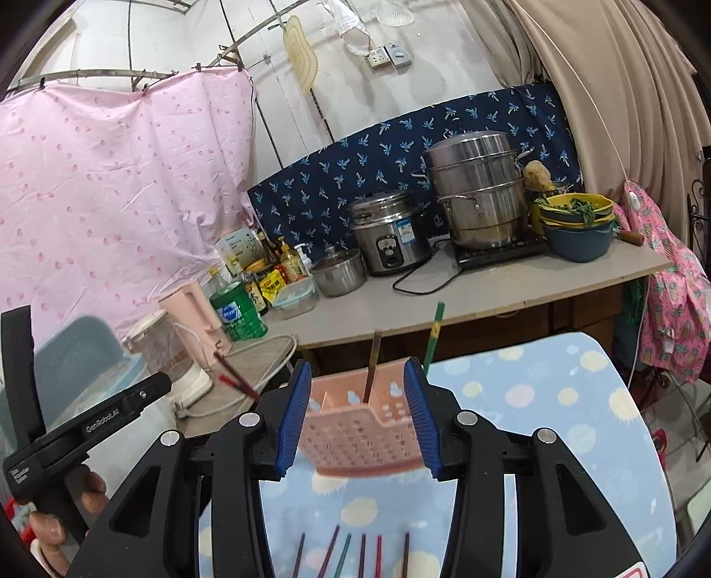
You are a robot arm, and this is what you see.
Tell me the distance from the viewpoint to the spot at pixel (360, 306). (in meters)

0.784 meters

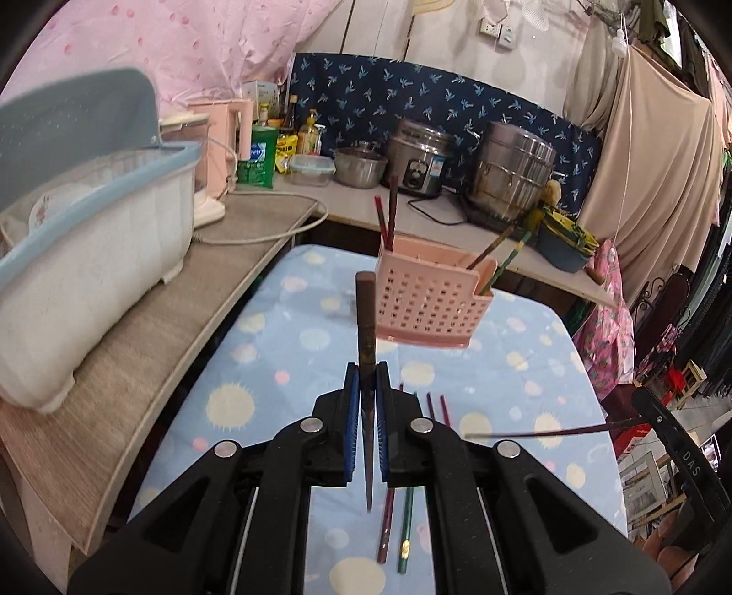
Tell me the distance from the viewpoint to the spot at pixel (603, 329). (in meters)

0.791 meters

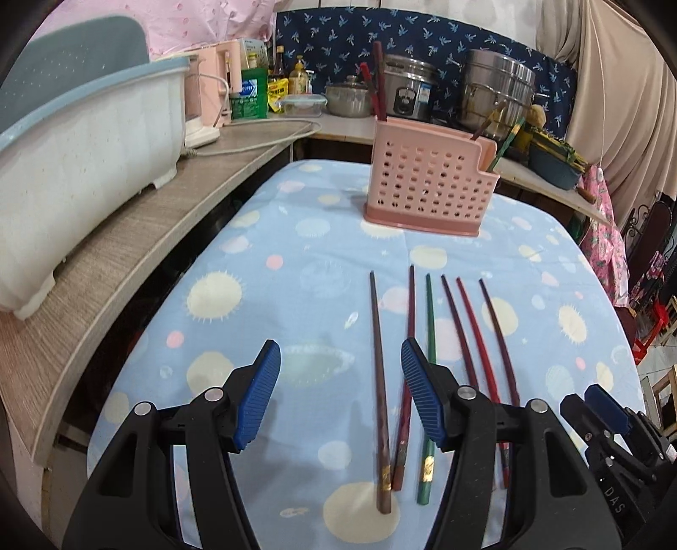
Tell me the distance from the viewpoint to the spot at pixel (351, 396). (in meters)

0.189 meters

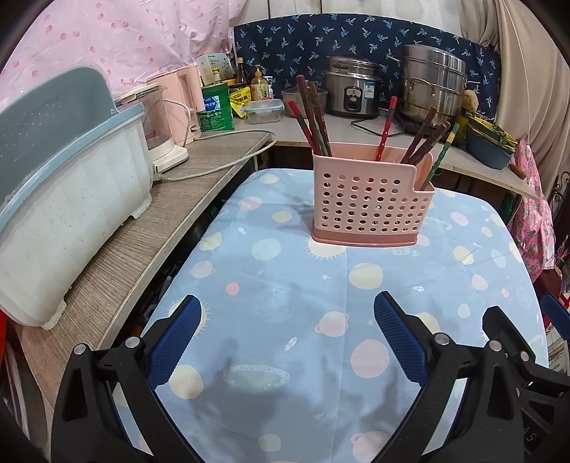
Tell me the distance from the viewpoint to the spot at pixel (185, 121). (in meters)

0.542 meters

